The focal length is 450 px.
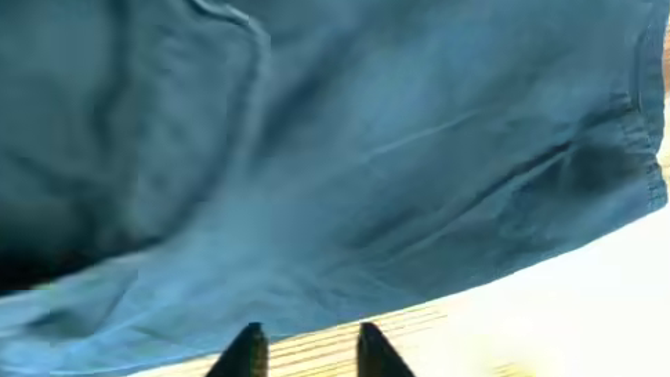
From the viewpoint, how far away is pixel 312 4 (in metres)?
0.184

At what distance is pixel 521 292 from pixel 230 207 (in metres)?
0.201

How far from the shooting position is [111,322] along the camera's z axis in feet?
0.677

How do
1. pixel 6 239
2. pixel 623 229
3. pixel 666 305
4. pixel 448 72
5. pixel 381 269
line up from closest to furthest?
1. pixel 6 239
2. pixel 448 72
3. pixel 381 269
4. pixel 623 229
5. pixel 666 305

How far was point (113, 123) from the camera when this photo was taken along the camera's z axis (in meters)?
0.175

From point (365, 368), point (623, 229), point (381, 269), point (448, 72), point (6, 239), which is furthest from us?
point (623, 229)

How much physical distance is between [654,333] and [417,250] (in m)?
0.255

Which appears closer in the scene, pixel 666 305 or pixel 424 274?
pixel 424 274

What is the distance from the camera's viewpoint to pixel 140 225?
0.194 metres

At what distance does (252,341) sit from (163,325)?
15.7 cm

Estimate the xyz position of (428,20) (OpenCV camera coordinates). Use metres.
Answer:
(0.042, -0.076, 0.204)

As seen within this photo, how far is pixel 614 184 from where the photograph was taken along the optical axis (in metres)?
0.287

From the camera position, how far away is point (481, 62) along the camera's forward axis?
221 mm

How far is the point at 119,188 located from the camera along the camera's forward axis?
18.5cm

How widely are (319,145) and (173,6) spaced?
3.32 inches

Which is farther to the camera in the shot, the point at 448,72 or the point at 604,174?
the point at 604,174

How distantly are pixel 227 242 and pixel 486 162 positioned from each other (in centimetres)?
14.3

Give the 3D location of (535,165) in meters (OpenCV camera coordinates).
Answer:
(0.113, -0.013, 0.258)

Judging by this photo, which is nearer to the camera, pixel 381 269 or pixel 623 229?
pixel 381 269

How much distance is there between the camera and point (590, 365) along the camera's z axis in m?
0.356

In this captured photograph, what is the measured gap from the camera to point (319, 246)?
9.04 inches

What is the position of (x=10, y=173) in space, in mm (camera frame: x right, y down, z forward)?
(-127, -6, 168)

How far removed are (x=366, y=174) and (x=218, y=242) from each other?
0.078 m
